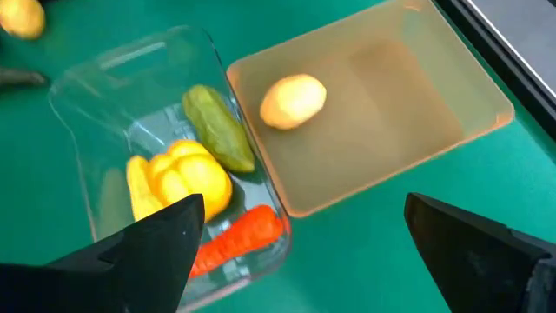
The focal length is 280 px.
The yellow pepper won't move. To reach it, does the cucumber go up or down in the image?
down
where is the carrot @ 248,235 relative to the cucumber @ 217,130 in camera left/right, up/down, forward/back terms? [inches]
1in right; 4in down; 1in back
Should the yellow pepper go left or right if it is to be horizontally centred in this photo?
right
